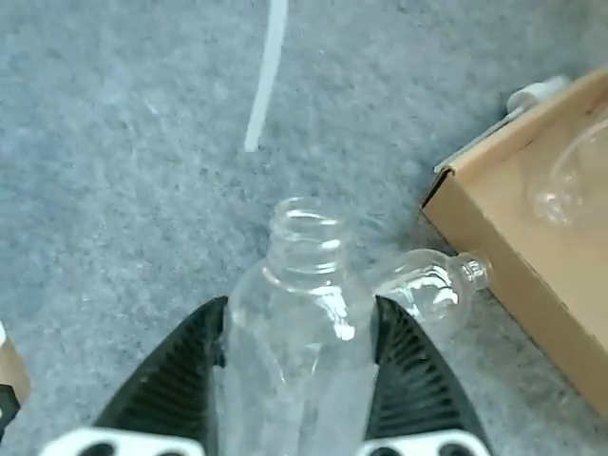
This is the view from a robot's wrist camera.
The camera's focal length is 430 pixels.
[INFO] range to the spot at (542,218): 24.6 cm.
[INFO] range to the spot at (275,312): 11.8 cm.
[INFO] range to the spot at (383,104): 27.5 cm.
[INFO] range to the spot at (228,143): 25.5 cm.
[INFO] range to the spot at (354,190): 24.9 cm.
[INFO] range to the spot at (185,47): 28.5 cm.
